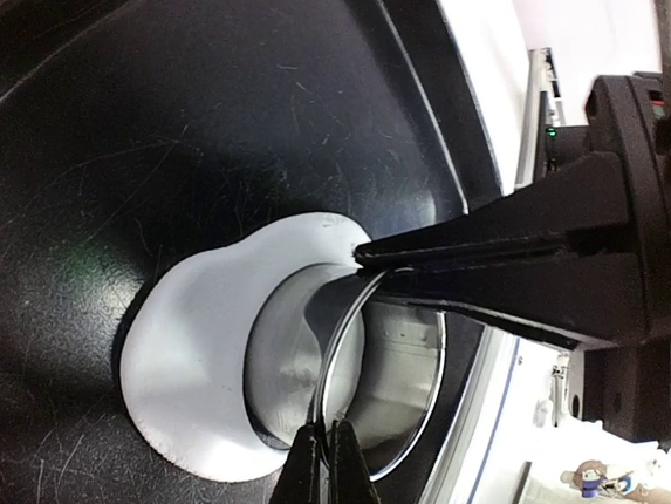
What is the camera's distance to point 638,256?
0.07 metres

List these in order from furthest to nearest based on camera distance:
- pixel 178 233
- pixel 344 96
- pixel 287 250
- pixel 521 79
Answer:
1. pixel 521 79
2. pixel 344 96
3. pixel 287 250
4. pixel 178 233

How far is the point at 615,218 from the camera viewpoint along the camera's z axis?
0.08m

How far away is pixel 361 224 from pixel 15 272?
0.397ft

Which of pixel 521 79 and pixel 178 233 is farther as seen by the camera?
pixel 521 79

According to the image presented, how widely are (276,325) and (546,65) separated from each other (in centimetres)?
62.7

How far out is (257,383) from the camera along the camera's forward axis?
10.9 centimetres

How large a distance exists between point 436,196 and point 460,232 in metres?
0.12

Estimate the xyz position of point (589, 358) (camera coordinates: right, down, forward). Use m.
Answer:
(0.082, 0.035, 0.108)

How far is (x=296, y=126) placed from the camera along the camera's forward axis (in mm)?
125

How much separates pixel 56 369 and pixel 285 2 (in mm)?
128

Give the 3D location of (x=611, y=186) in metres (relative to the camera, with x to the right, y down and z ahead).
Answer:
(0.068, -0.015, 0.080)

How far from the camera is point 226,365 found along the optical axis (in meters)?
0.10

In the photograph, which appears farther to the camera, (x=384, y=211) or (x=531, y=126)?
(x=531, y=126)

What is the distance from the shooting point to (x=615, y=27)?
420mm

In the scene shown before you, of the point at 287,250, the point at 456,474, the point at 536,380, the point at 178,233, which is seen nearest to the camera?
the point at 178,233

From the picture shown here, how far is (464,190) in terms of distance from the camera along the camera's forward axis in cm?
24.6

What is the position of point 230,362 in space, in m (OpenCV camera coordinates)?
(-0.029, 0.031, 0.106)

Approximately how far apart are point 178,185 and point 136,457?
7.3 centimetres

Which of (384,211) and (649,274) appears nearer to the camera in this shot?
(649,274)

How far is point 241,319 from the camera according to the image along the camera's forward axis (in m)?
0.11

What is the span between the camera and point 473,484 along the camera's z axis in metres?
0.31

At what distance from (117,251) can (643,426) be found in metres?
0.13
